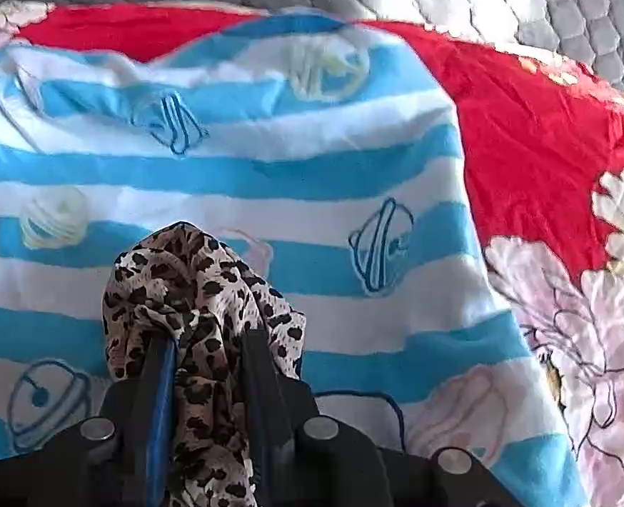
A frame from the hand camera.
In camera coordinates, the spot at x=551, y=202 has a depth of 221 millimeters.
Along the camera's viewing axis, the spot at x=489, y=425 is 105 millimeters out.
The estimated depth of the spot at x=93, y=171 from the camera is 190 millimeters.
